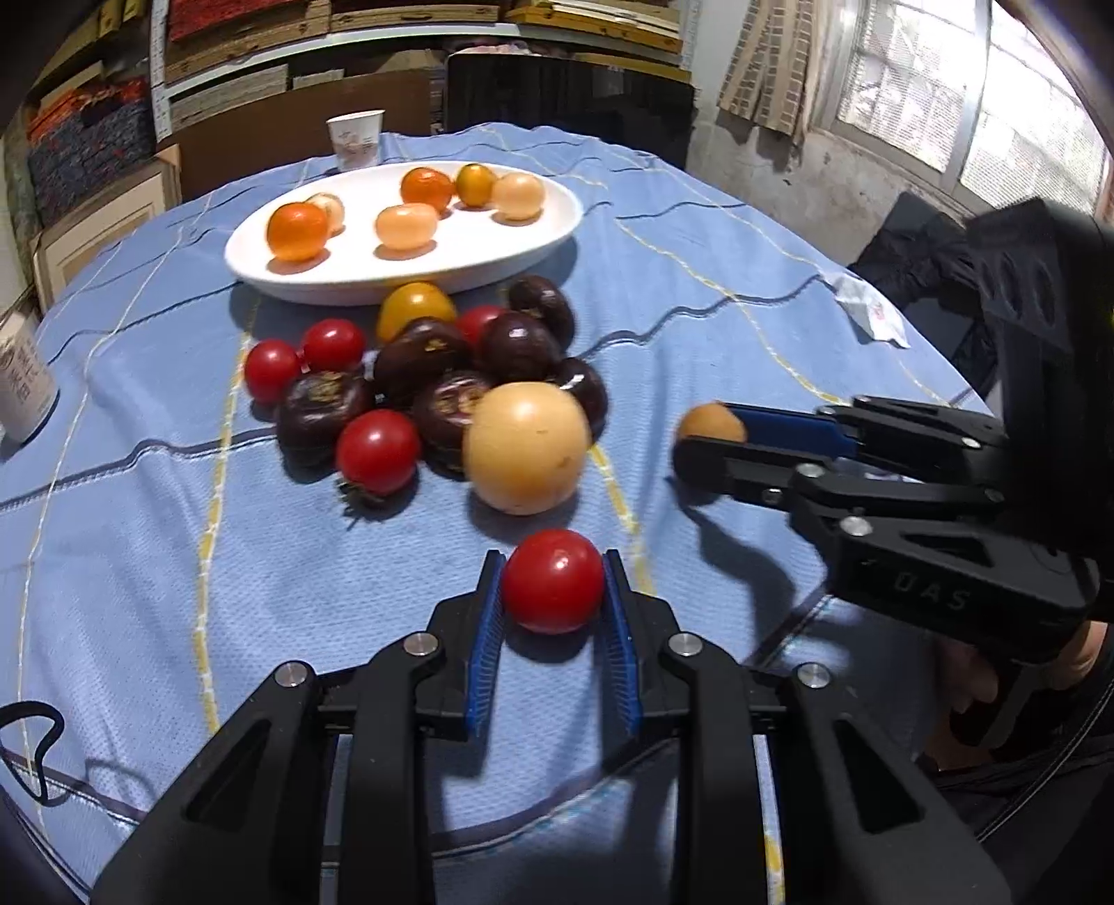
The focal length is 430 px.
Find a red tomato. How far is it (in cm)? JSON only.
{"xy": [554, 582], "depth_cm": 10.3}
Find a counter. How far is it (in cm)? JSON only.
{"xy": [697, 293], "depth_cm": 26.4}
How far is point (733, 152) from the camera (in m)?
1.274
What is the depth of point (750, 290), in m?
0.279
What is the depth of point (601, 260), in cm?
27.4
